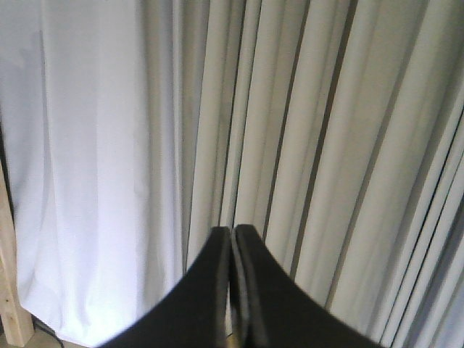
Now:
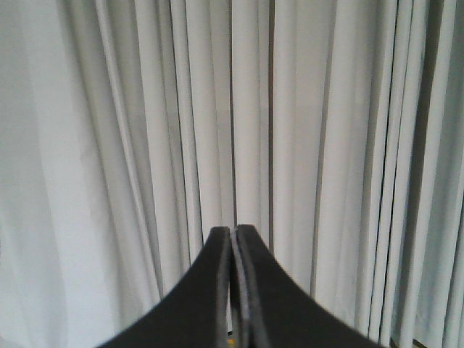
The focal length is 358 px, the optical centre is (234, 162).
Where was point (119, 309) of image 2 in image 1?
[144, 276]
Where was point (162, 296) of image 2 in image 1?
[184, 270]
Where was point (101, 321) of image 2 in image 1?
[126, 282]
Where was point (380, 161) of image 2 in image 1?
[430, 190]
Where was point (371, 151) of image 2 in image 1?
[423, 179]
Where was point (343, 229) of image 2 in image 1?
[374, 248]
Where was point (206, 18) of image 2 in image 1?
[281, 13]
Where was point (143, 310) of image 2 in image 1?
[165, 279]
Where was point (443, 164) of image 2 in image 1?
out of view
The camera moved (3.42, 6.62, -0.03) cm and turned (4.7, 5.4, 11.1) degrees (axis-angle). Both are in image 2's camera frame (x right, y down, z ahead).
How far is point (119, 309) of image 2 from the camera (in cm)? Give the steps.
Match in image 1: (144, 276)
Lens distortion: small
Without the rotation = (144, 276) rotated by (-4.7, -5.4, -11.1) degrees = (132, 332)
Parallax in y = 332 - 309 = 23 px
Pixels from centre = 332 - 162 = 170 px
Depth = (focal length * move down - pixels from centre * move ahead) / parallax = (358 * 6.62 - 170 * (-0.03)) / 23 = (2369.96 - (-5.1)) / 23 = 2375.06 / 23 = 103.3 cm
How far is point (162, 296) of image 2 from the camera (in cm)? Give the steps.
Match in image 1: (184, 270)
Lens distortion: small
Without the rotation = (184, 270) rotated by (-4.7, -5.4, -11.1) degrees = (173, 316)
Parallax in y = 316 - 296 = 20 px
Pixels from centre = 316 - 162 = 154 px
Depth = (focal length * move down - pixels from centre * move ahead) / parallax = (358 * 6.62 - 154 * (-0.03)) / 20 = (2369.96 - (-4.62)) / 20 = 2374.58 / 20 = 118.7 cm
